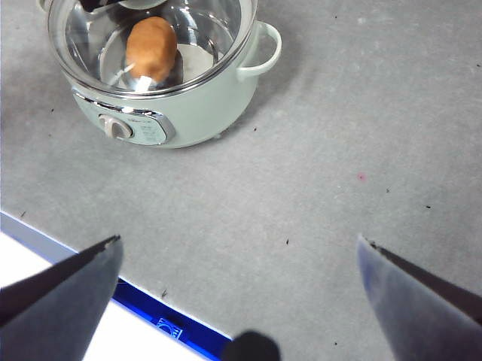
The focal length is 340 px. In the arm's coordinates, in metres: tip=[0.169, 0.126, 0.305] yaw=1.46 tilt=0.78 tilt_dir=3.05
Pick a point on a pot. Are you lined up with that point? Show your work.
Pot: pixel (189, 105)
Spot straight below the gripper: (249, 298)
Offset right in the image ≈ -0.068 m
Offset up in the image ≈ 0.195 m
Image right, in the arm's axes = (cos(yaw), sin(yaw)) = (cos(1.46), sin(1.46)) = (0.111, 0.994)
Image up, in the arm's axes = (-sin(yaw), cos(yaw)) = (-0.994, 0.111)
Move = offset right · image right + offset up · image up = -0.068 · (0.111, 0.994) + 0.195 · (-0.994, 0.111) = (-0.201, -0.046) m
Target = tip + move = (0.169, 0.126) + (-0.201, -0.046) = (-0.032, 0.080) m
Distance to move = √((-0.201)² + (-0.046)²) = 0.206 m
Lined up (within 0.02 m)? 0.206 ≥ 0.02, so no
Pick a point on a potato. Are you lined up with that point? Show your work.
Potato: pixel (151, 47)
Spot straight below the gripper: (249, 298)
Offset right in the image ≈ -0.118 m
Offset up in the image ≈ 0.276 m
Image right, in the arm's axes = (cos(yaw), sin(yaw)) = (cos(1.46), sin(1.46)) = (0.111, 0.994)
Image up, in the arm's axes = (-sin(yaw), cos(yaw)) = (-0.994, 0.111)
Move = offset right · image right + offset up · image up = -0.118 · (0.111, 0.994) + 0.276 · (-0.994, 0.111) = (-0.287, -0.087) m
Target = tip + move = (0.169, 0.126) + (-0.287, -0.087) = (-0.118, 0.039) m
Distance to move = √((-0.287)² + (-0.087)²) = 0.300 m
Lined up (within 0.02 m)? 0.300 ≥ 0.02, so no
